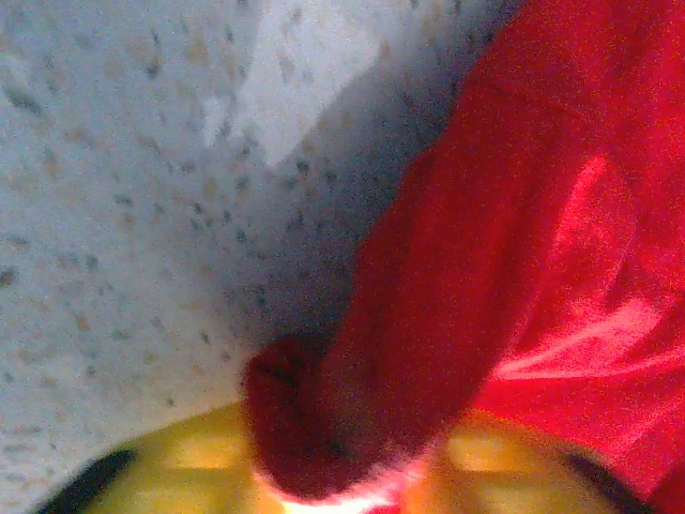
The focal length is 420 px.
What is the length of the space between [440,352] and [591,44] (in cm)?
6.1

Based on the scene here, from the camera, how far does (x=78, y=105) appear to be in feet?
0.175

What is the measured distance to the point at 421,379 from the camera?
0.067m

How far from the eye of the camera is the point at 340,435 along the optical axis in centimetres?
7.2

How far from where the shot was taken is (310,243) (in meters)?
0.076

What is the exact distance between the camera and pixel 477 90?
0.072 meters

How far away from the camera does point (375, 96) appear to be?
0.223ft

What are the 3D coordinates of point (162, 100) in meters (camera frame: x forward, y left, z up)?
(0.057, 0.025, 0.021)

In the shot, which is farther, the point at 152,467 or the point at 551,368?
the point at 551,368

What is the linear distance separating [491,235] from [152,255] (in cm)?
5.6

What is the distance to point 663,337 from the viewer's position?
0.117 meters

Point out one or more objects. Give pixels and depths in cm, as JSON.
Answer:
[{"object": "red t-shirt", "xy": [322, 419], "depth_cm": 7.5}]

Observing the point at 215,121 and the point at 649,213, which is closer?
the point at 215,121

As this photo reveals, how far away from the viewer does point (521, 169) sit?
0.233 ft

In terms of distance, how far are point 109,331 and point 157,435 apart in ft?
0.063

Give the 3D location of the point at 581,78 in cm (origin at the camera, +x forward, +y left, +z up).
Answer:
(7.3, -4.2, 3.1)

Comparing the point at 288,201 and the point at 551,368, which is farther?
the point at 551,368
